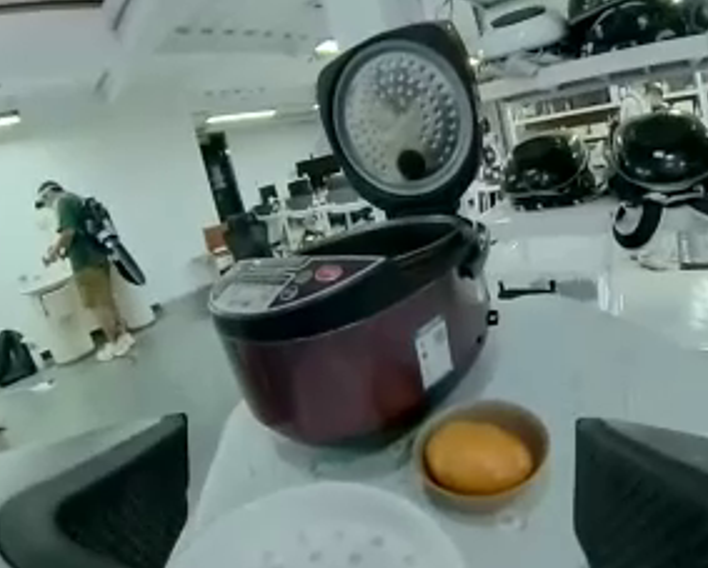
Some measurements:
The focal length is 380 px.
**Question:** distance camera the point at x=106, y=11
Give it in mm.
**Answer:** Close to 2296 millimeters.

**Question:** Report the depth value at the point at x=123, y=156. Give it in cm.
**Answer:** The depth is 382.6 centimeters.

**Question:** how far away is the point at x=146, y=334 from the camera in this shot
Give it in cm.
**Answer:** It's roughly 364.9 centimeters from the lens.

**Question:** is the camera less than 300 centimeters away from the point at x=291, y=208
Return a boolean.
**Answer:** False

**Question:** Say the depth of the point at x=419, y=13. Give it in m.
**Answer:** Around 1.025 meters.

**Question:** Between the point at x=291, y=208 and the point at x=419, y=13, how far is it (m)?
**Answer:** That's roughly 5.581 meters.

